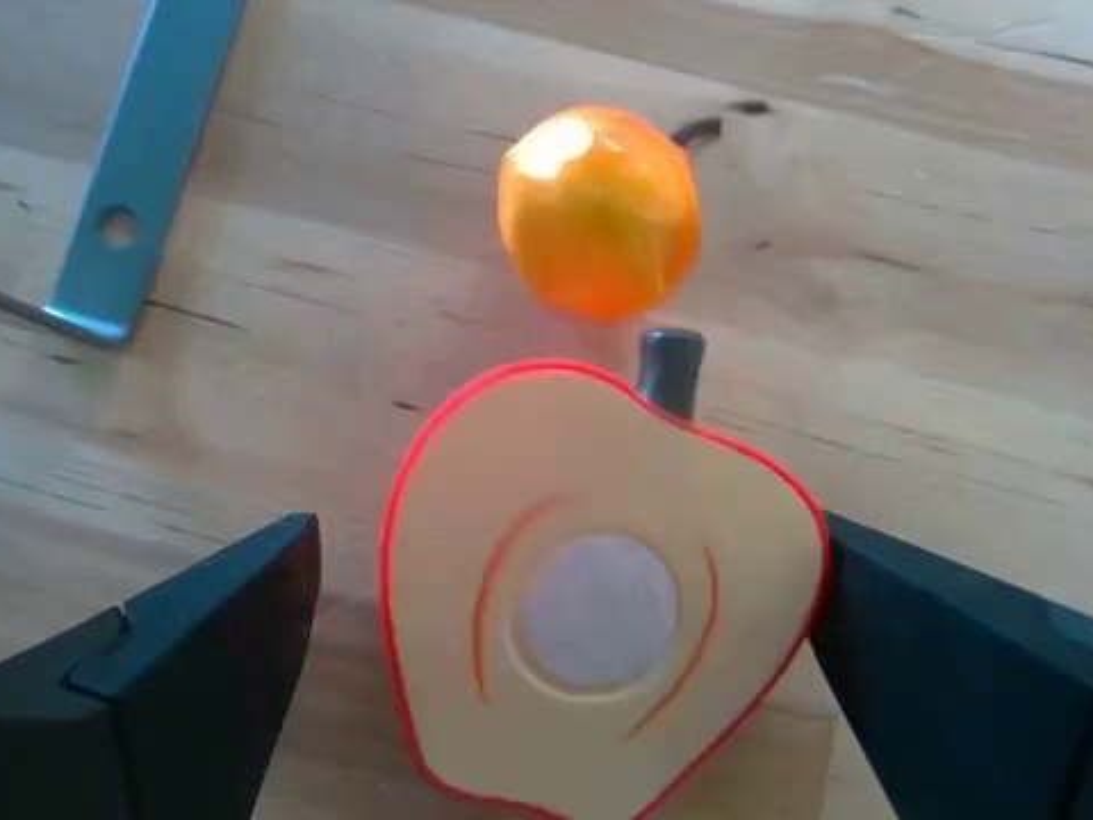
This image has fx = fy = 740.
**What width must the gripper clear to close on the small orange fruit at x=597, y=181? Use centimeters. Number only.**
2.8

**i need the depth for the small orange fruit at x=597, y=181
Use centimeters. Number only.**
10.0

